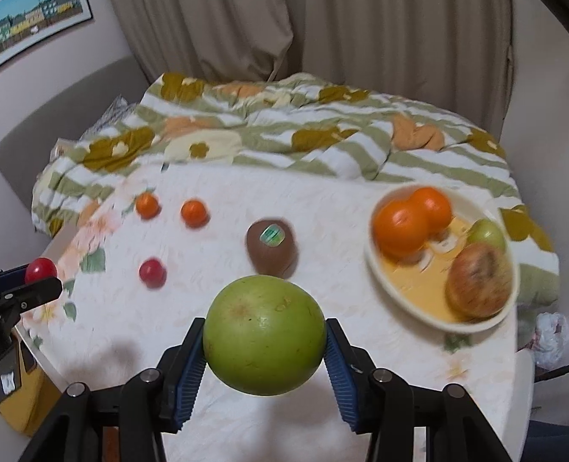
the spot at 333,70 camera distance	121.7 cm
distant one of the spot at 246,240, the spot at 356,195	the spot at 356,195
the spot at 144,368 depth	21.0 cm
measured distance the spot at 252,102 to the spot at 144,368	100.2 cm
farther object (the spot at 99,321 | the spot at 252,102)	the spot at 252,102
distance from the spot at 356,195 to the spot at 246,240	16.9 cm
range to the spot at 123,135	92.8 cm
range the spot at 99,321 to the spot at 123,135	98.9 cm
